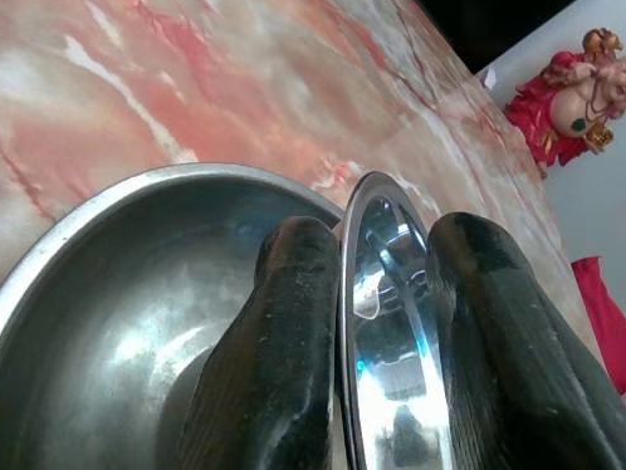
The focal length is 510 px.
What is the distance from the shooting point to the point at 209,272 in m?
0.179

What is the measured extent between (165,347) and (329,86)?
256mm

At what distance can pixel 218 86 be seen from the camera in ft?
0.860

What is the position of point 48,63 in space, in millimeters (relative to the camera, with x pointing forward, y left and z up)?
(192, 97, 63)

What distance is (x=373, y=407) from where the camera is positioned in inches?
6.54

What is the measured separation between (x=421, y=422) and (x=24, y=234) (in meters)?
0.132

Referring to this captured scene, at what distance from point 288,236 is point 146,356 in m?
0.083

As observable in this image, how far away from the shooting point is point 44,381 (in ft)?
0.406

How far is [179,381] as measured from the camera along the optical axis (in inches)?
6.22

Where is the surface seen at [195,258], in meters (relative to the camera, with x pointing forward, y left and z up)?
(0.177, 0.040, -0.008)

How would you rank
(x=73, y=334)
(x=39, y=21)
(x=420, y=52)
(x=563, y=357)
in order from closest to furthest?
(x=563, y=357) → (x=73, y=334) → (x=39, y=21) → (x=420, y=52)

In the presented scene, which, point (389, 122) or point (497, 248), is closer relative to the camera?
point (497, 248)

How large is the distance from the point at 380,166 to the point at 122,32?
189 mm

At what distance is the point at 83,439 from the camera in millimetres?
130

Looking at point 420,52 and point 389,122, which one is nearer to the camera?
point 389,122

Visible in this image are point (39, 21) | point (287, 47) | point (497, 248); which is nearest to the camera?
point (497, 248)

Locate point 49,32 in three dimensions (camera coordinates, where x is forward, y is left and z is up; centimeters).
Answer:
(20.0, 10.2, 7.9)

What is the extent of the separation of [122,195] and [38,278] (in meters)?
0.036

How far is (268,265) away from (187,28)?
227 mm

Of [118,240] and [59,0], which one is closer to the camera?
[118,240]

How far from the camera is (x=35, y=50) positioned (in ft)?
0.626

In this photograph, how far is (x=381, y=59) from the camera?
0.490m

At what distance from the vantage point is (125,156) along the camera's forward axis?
194mm
